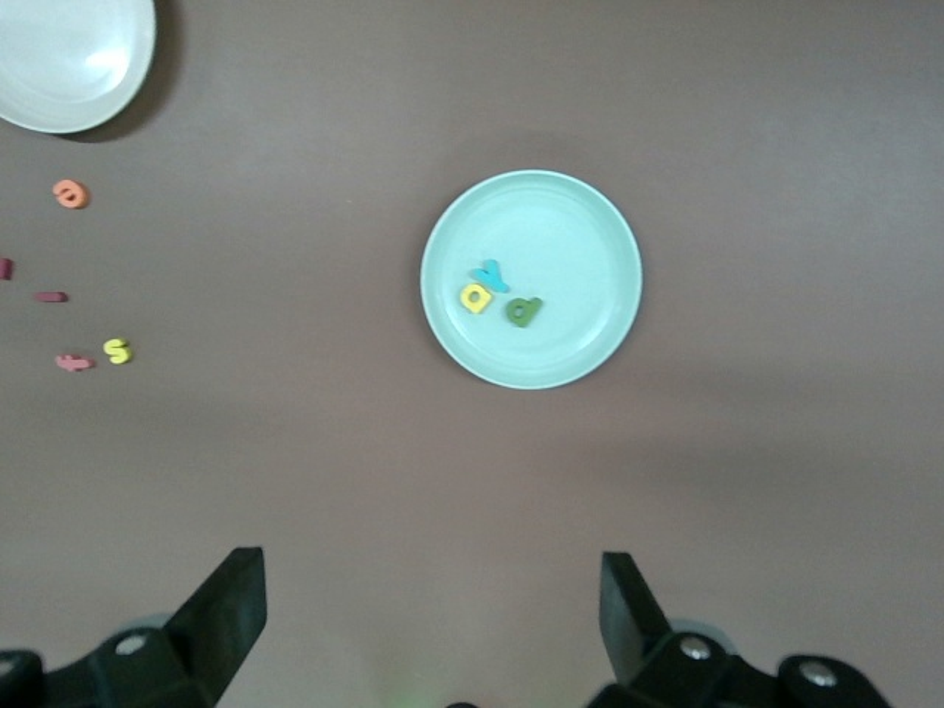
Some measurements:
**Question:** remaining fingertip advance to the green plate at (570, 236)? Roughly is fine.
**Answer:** ~0.38 meters

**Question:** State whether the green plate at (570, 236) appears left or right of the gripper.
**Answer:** right

